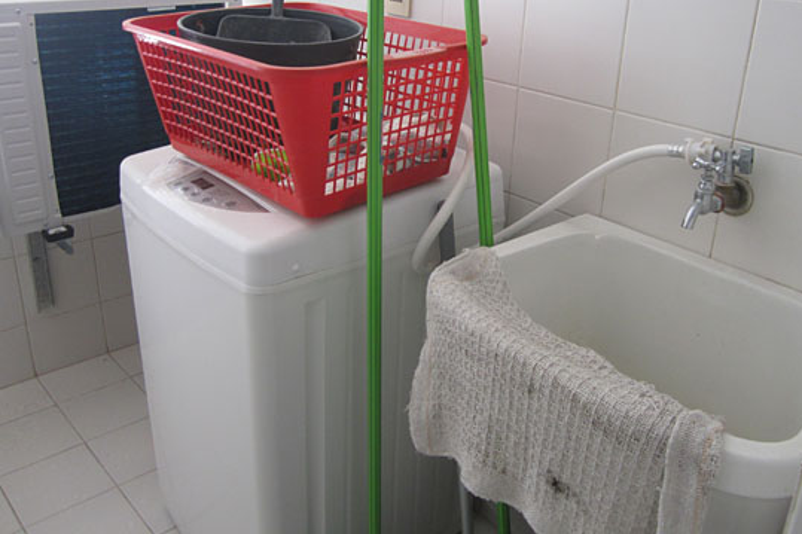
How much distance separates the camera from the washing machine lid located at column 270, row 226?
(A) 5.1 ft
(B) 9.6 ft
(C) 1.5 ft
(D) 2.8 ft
(A)
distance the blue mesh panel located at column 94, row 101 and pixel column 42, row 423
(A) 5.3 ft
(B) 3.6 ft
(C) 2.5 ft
(C)
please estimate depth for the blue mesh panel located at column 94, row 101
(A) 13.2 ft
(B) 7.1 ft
(B)
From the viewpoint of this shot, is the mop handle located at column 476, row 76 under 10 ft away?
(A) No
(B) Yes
(B)
